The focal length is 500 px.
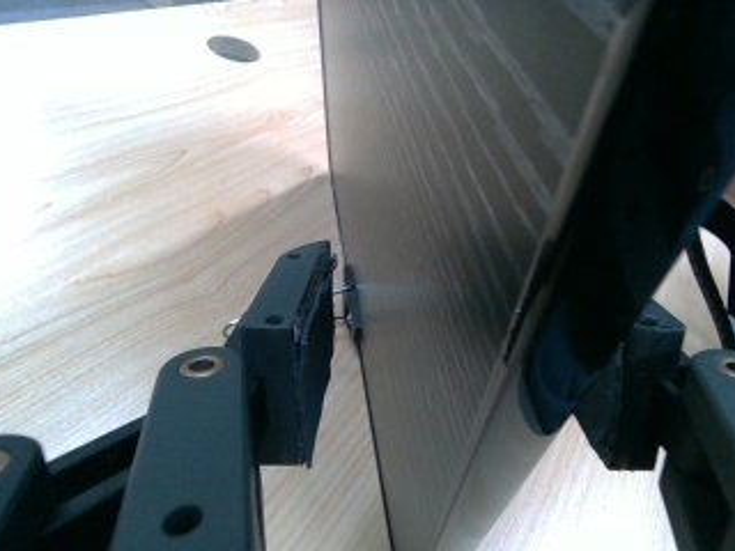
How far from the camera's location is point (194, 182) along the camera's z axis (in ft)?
1.110

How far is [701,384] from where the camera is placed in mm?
68

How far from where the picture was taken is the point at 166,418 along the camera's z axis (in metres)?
0.064

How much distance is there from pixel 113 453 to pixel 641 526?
29.2 cm

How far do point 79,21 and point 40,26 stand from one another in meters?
0.032

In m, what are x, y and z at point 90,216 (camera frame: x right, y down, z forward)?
(-0.159, -0.034, 0.292)

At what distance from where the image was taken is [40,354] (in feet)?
0.759

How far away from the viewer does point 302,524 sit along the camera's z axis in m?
0.215

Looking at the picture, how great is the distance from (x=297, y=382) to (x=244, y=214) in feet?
0.880

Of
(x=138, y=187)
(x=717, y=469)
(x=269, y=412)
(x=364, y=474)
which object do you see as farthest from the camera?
(x=138, y=187)

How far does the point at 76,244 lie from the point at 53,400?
9.5 cm

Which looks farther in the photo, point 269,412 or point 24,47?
point 24,47

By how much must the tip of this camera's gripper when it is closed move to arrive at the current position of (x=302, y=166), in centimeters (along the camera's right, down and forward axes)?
(-6.4, -8.6, 27.7)

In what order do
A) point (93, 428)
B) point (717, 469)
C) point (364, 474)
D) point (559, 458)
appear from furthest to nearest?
1. point (559, 458)
2. point (364, 474)
3. point (93, 428)
4. point (717, 469)

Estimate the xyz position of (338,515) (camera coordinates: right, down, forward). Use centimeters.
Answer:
(-1.3, 10.7, 22.2)

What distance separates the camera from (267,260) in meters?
0.312

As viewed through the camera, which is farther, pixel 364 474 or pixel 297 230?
pixel 297 230

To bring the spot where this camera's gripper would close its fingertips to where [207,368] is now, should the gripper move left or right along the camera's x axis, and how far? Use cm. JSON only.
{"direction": "left", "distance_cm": 3.8}

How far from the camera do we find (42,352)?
0.232 meters

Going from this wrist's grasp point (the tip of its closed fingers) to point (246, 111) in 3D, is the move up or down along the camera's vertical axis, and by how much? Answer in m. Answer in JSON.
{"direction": "up", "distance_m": 0.138}

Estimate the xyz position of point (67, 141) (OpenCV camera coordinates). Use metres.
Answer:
(-0.193, -0.087, 0.328)

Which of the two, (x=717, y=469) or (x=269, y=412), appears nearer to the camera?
(x=717, y=469)

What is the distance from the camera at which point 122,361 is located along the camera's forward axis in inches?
9.47

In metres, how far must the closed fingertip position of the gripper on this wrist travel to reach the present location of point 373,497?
0.157

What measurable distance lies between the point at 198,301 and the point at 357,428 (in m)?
0.110

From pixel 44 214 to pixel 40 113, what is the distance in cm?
9.8

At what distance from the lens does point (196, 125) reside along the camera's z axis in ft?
1.253
